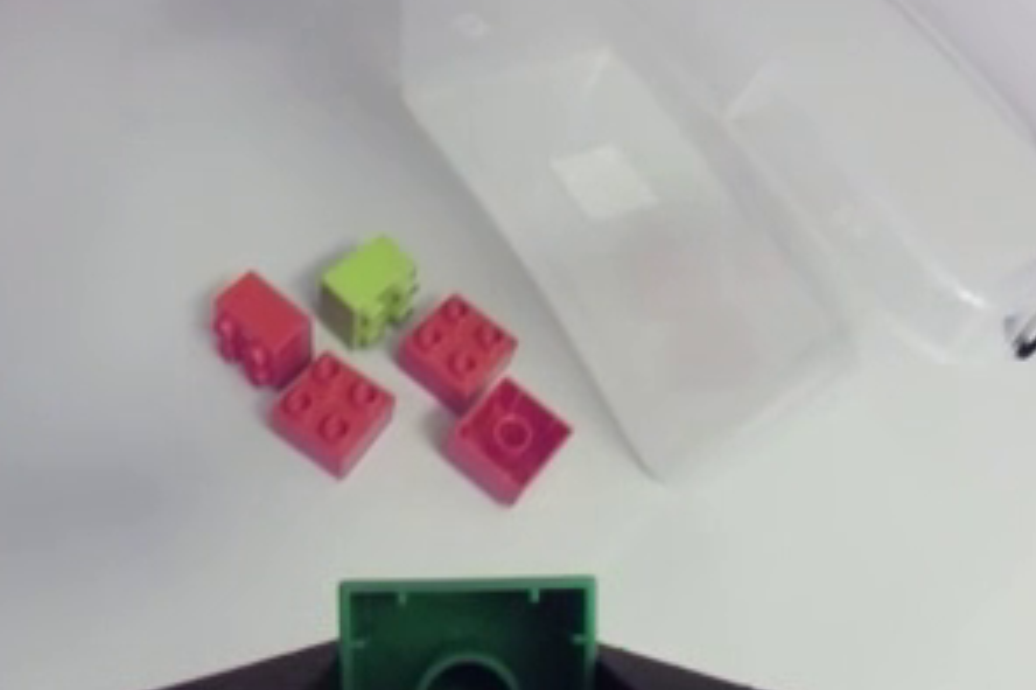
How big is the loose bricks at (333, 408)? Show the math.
True size ≈ 3.4 cm
Opposite edges: (302, 450), (362, 372)
Apparent size = sqrt((362 - 302)^2 + (450 - 372)^2) = 98 px
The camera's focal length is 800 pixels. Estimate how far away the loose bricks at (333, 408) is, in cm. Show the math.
Distance from the camera = focal length * true size / apparent size = 800 * 3.4 / 98 = 27.8 cm
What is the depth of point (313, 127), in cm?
34.4
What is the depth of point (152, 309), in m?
0.295
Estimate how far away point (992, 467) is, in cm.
33.9
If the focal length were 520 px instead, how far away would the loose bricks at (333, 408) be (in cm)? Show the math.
Distance from the camera = focal length * true size / apparent size = 520 * 3.4 / 98 = 18.0 cm
